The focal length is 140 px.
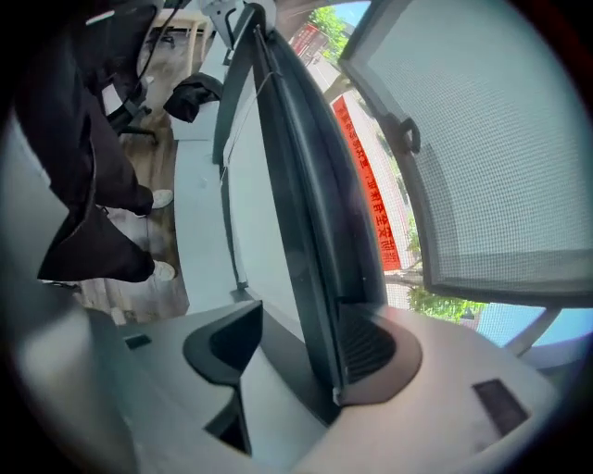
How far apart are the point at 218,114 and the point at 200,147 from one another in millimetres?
403

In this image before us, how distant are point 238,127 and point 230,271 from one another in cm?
81.3

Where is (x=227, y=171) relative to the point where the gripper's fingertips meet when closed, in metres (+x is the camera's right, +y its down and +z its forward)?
(-0.482, -0.488, 0.766)

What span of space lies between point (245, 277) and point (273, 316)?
498 millimetres

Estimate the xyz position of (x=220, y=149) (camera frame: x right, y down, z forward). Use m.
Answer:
(-0.498, -0.544, 0.754)

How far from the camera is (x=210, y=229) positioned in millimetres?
813

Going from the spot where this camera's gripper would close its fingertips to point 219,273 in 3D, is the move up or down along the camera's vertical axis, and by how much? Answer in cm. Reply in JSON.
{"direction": "down", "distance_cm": 19.4}

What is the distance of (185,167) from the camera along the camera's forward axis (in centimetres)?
75.0

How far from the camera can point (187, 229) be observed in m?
0.732

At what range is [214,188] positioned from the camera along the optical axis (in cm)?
85.7

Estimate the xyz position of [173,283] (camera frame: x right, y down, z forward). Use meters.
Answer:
(-0.763, 0.309, 0.669)

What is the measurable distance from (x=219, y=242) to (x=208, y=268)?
7.10 inches

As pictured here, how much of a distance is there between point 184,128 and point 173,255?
2.753 feet

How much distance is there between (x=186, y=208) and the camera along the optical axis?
740mm

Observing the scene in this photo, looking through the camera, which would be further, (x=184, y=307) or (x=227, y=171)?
(x=227, y=171)

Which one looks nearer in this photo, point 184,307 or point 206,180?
point 184,307

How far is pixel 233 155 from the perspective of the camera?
2.340 feet

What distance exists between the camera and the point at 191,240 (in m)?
0.735

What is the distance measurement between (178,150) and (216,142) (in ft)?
1.117

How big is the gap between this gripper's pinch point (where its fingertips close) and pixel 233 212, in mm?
879

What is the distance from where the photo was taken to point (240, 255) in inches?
33.54

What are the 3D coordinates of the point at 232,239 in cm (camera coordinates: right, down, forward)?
(-43.3, 3.7, 87.6)

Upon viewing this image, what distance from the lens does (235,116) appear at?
0.556 metres
